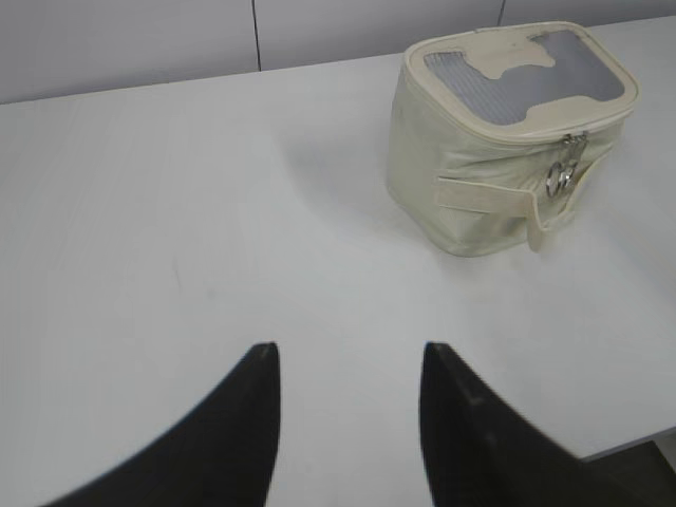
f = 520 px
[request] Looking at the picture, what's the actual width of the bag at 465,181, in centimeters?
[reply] 17.3 cm
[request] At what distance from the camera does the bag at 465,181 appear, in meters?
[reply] 0.368 m
